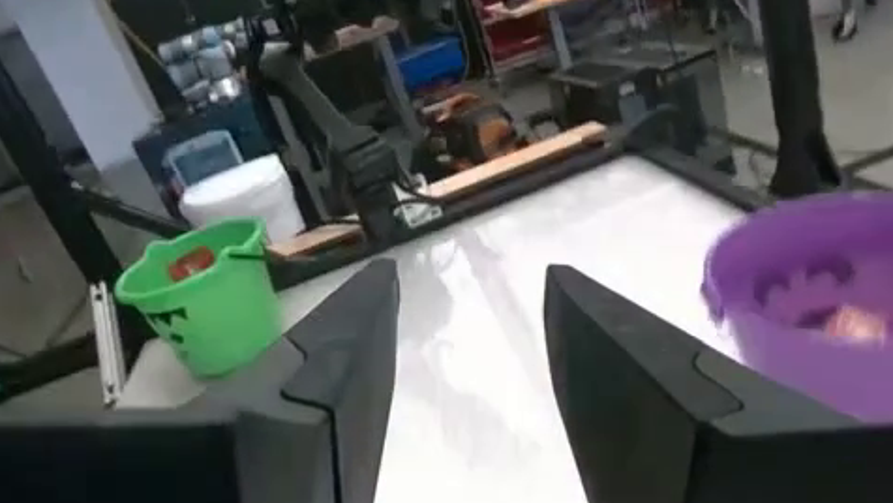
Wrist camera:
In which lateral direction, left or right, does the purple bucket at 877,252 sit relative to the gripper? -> right
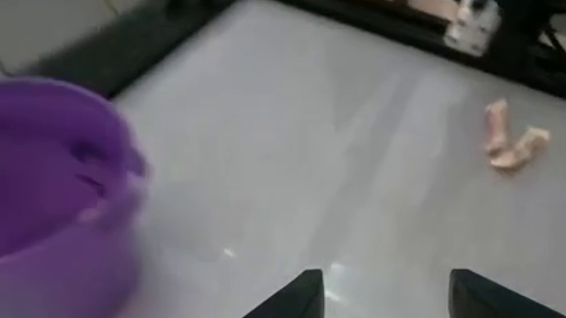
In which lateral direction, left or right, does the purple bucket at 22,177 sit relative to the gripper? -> left
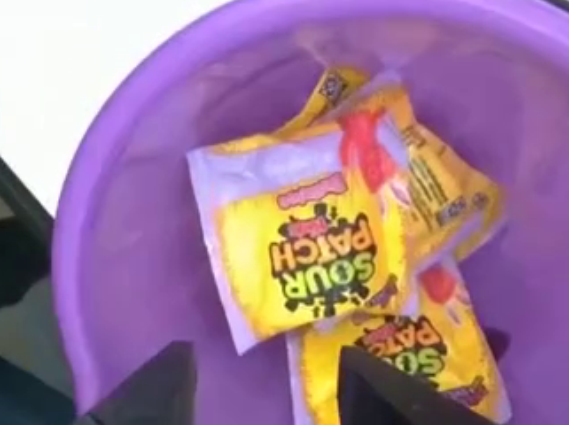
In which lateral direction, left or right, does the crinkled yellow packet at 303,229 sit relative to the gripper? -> right
